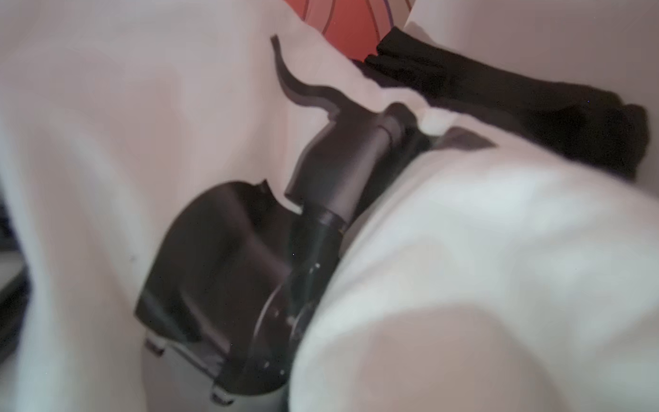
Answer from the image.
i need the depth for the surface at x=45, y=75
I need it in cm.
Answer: Estimated at 8 cm.
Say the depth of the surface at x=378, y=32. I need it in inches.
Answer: The camera is 15 in from the surface at x=378, y=32.
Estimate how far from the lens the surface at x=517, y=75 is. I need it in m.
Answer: Roughly 0.21 m.
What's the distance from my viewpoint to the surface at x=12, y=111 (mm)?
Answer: I'd say 65 mm.
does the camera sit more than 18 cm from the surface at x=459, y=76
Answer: Yep
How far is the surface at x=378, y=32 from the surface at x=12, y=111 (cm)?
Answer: Around 37 cm, point to point.
